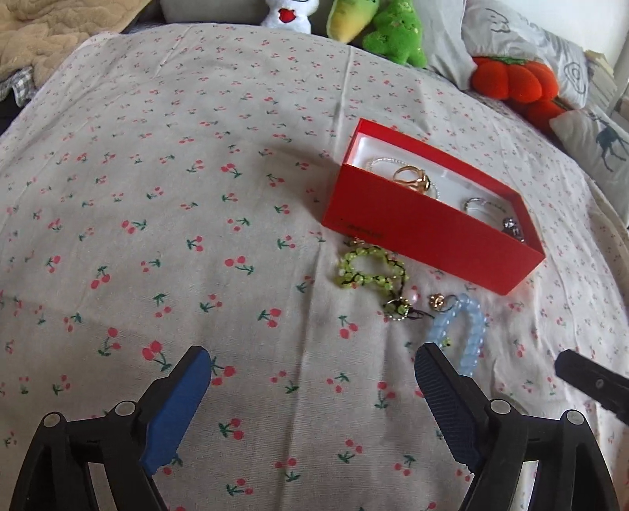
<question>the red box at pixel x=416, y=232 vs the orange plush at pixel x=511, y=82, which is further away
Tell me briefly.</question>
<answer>The more distant is the orange plush.</answer>
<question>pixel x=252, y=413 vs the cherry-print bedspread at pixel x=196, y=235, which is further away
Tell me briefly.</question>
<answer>The more distant is the cherry-print bedspread at pixel x=196, y=235.</answer>
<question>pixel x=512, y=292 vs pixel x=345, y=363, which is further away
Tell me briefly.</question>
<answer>The more distant is pixel x=512, y=292.</answer>
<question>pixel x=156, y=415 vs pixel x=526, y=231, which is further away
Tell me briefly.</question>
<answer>The more distant is pixel x=526, y=231.</answer>
